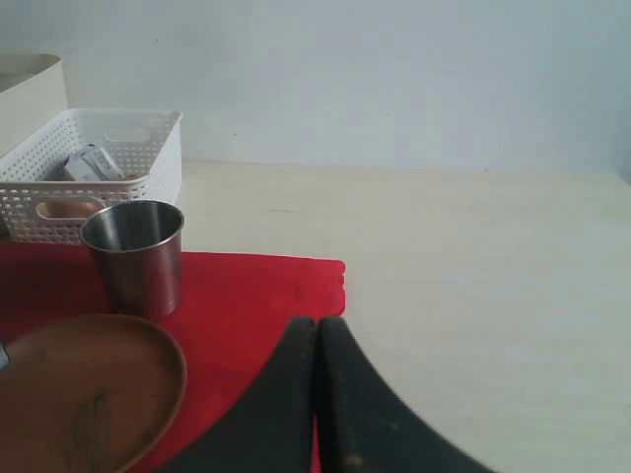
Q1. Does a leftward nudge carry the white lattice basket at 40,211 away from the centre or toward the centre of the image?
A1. Away from the centre

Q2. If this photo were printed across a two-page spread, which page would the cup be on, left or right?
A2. Left

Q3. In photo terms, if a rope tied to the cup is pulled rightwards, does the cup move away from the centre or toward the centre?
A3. Toward the centre

